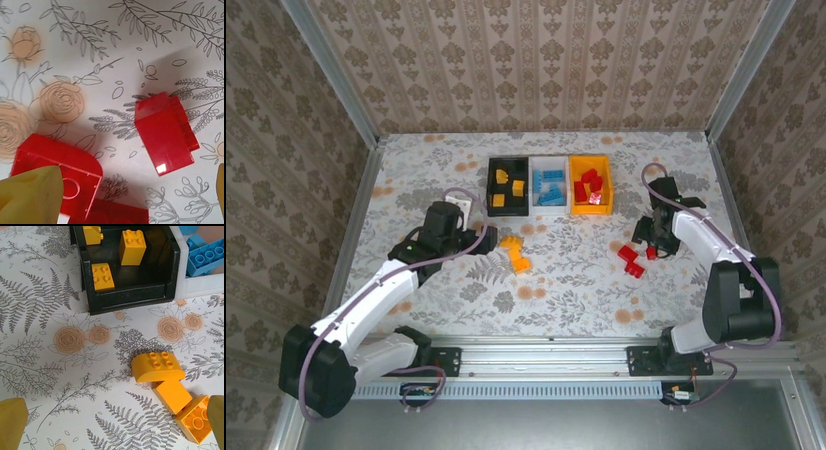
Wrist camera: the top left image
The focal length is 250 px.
Q: Hey, is the lone red brick @ <164, 133> within 1.9 centimetres of your fingertips right now?
A. No
B. Yes
A: A. No
